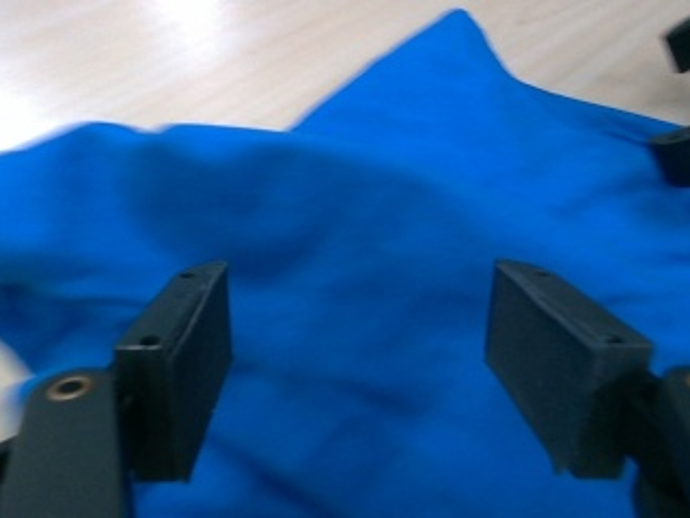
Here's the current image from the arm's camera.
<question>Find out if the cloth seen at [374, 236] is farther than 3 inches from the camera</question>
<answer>yes</answer>
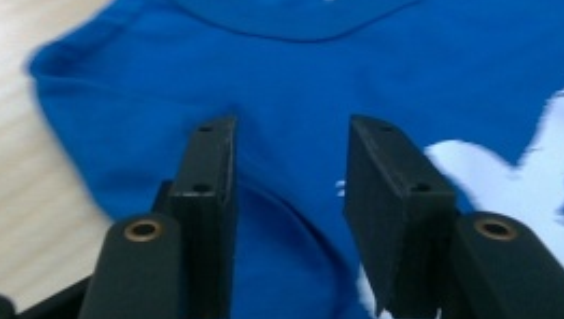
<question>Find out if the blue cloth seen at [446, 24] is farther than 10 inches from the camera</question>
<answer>no</answer>
